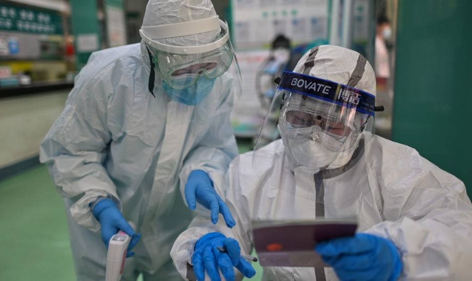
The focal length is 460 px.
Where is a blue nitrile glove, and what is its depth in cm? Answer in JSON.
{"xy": [113, 223], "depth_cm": 110.3}
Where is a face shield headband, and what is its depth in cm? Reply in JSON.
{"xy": [328, 91], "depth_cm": 95.5}
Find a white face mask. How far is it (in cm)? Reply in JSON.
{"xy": [319, 152], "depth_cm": 98.4}
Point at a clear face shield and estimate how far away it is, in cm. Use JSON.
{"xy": [316, 121], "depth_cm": 98.7}
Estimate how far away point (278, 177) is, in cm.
108.8
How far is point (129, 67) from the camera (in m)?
1.161
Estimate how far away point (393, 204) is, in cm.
95.0
